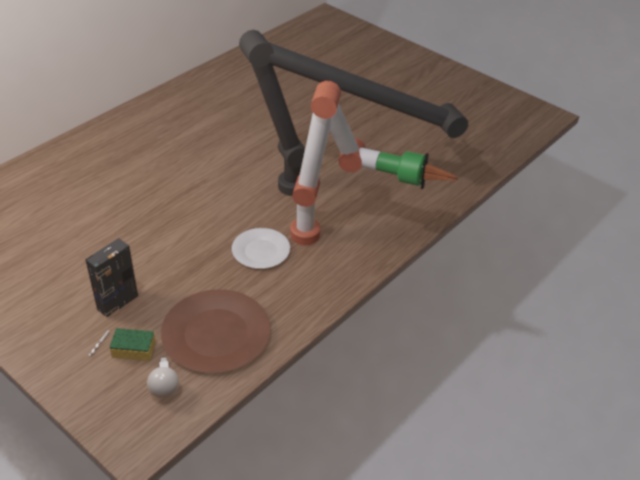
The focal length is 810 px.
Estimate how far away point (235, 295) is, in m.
1.93
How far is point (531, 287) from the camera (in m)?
2.89
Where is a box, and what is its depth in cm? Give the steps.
Position in the image: (112, 277)
Opposite edges: (91, 283), (133, 273)
Apparent size = sqrt((133 - 91)^2 + (283 - 273)^2) = 43 px
True size: about 10.0 cm
Distance = focal length * true size / apparent size = 810 * 10.0 / 43 = 188.4 cm
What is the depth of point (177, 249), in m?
2.06
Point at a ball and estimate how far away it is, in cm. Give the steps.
Position in the image: (163, 382)
Opposite edges: (147, 383), (178, 383)
Apparent size = 178 - 147 = 31 px
True size: about 6.4 cm
Distance = focal length * true size / apparent size = 810 * 6.4 / 31 = 167.2 cm
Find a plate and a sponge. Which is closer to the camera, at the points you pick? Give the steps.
Plate: pixel (260, 248), depth: about 207.0 cm
Sponge: pixel (132, 344), depth: about 178.5 cm
Depths: 178.5 < 207.0
Closer: sponge
